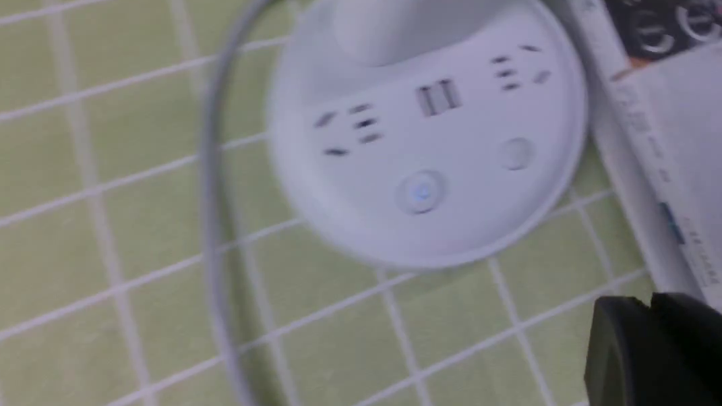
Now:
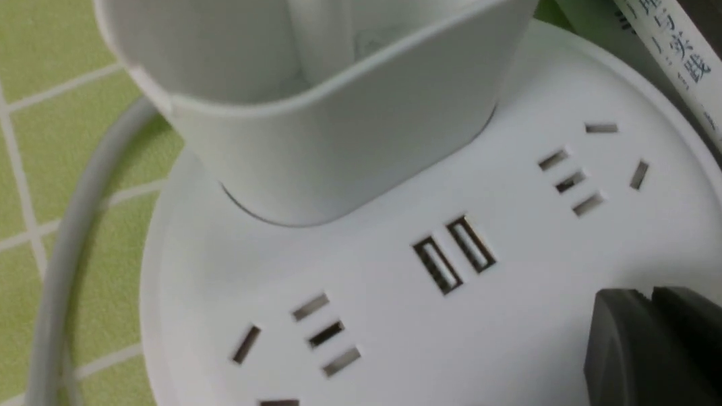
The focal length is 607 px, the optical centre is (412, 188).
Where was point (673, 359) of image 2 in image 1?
on the gripper
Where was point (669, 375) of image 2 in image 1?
on the gripper
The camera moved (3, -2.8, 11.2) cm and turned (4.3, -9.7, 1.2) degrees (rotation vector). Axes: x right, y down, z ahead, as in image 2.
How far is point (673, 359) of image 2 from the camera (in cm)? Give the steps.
Match in image 1: it moves with the camera, so can't triangulate
Depth by eye ≈ 9.4 cm
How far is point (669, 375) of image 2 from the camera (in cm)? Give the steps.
Match in image 1: it moves with the camera, so can't triangulate
Depth by eye ≈ 9.1 cm
